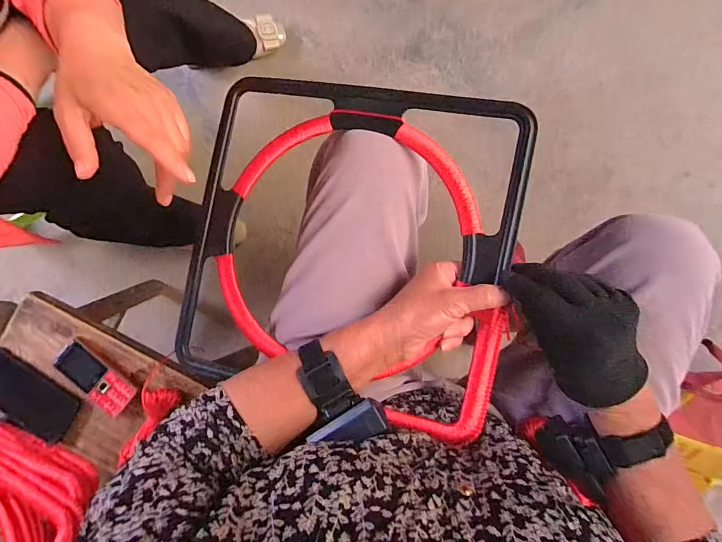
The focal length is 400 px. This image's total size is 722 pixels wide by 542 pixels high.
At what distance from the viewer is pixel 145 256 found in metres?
0.916

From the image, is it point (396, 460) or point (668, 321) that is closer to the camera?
point (396, 460)

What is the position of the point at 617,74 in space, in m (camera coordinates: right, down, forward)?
(0.546, -0.419, 0.856)

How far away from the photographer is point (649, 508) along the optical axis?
33.9 cm

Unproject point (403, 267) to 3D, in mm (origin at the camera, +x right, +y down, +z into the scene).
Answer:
(44, -4, 418)

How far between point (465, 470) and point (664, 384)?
226 mm

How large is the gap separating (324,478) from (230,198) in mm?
300

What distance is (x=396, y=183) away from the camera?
39.7cm

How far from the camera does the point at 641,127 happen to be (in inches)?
33.42

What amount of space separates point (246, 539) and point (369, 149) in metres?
0.330

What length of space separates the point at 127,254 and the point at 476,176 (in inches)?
31.58

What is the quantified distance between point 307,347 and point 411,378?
14.6cm

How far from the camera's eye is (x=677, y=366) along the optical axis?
38.5cm

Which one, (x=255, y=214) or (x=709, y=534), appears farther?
(x=255, y=214)

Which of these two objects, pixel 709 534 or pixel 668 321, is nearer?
pixel 709 534

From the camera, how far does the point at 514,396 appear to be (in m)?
0.448

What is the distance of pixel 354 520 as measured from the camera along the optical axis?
0.243 metres

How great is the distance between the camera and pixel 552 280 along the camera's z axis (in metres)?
0.333

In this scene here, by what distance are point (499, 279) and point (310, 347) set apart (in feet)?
0.607

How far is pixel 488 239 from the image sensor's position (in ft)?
1.240

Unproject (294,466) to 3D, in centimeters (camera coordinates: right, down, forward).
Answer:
(-4.7, 13.8, 28.5)

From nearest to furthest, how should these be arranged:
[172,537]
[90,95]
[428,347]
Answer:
1. [172,537]
2. [90,95]
3. [428,347]

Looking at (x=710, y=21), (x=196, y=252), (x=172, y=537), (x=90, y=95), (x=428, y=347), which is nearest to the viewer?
(x=172, y=537)
